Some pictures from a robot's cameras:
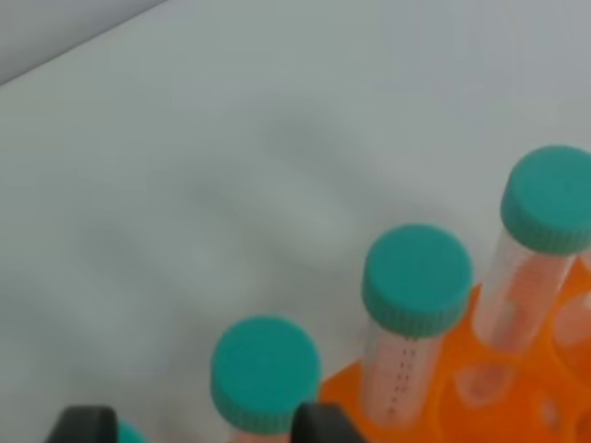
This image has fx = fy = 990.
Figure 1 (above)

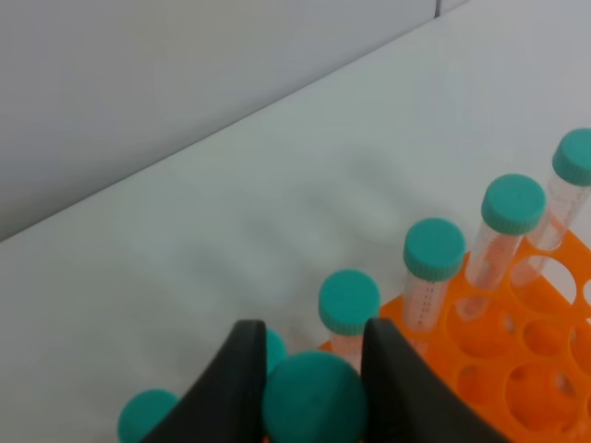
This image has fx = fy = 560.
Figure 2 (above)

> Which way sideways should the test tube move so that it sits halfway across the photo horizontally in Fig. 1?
Left
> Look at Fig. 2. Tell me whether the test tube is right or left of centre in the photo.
Right
